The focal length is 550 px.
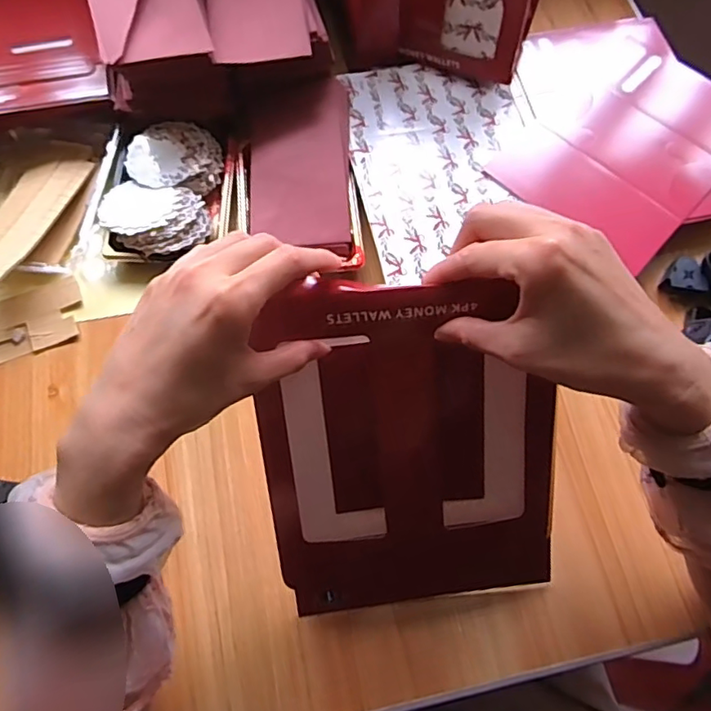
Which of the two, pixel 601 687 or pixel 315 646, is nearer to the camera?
pixel 315 646

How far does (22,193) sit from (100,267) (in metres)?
0.103

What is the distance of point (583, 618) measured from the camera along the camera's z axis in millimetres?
417

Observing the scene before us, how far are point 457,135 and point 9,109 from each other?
1.426 feet

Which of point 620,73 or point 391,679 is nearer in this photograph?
point 391,679

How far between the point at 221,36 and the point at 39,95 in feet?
0.609

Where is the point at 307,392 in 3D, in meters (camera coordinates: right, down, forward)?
(-0.031, 0.024, 0.361)

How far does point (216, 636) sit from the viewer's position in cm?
40.9

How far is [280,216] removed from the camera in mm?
526

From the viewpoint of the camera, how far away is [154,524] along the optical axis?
298 millimetres

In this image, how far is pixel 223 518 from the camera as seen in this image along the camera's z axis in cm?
44.2

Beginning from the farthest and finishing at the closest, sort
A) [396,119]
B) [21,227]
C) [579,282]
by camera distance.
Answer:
[396,119] → [21,227] → [579,282]

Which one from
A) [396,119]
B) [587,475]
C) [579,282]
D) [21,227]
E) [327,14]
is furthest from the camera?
[327,14]

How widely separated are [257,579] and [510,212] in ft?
1.060

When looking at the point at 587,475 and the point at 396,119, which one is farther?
the point at 396,119

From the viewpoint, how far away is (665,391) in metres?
0.273

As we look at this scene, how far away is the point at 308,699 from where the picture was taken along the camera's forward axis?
394 millimetres

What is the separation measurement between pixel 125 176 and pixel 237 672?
44.4 cm

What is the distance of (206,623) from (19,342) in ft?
0.969

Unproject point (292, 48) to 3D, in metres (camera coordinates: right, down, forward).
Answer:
(-0.058, -0.286, 0.513)

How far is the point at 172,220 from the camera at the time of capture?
0.501 metres

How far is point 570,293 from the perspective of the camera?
267 millimetres

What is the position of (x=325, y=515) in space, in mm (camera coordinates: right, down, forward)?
(-21, 111, 382)
